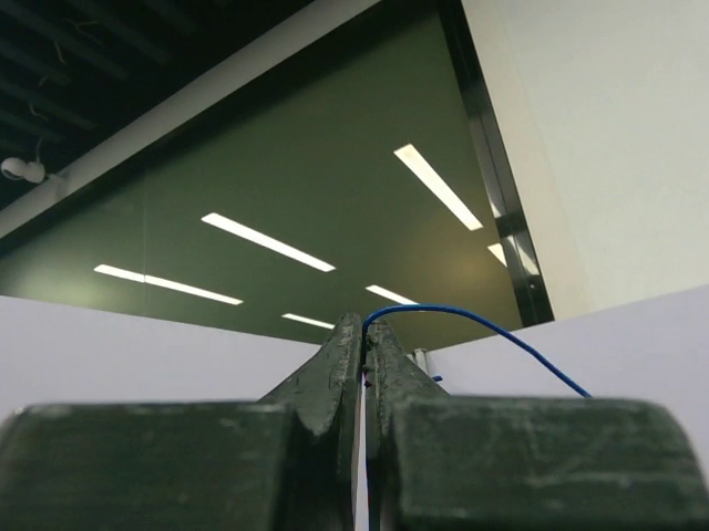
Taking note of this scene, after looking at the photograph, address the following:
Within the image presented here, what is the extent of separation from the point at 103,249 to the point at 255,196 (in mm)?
930

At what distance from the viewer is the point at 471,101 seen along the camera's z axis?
1.214 meters

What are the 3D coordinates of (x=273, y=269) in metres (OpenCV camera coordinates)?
(-0.251, 0.012, 1.503)

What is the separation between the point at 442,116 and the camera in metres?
1.261

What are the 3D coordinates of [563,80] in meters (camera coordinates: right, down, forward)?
(0.457, -0.406, 1.029)

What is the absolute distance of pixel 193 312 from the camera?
1.681 m

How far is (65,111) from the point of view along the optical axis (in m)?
2.287

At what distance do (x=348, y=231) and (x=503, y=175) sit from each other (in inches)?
17.92

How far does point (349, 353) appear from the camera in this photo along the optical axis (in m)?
0.108

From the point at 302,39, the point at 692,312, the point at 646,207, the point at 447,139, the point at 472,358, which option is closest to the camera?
the point at 692,312

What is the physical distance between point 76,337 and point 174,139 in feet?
6.048

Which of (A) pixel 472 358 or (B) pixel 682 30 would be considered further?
(B) pixel 682 30

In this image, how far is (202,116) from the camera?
77.58 inches

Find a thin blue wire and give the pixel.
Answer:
[478, 318]

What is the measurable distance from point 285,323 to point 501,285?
2.158 feet

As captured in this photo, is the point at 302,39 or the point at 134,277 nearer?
the point at 302,39

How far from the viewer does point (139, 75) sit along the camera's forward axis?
7.295 feet

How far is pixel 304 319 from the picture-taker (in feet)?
4.515
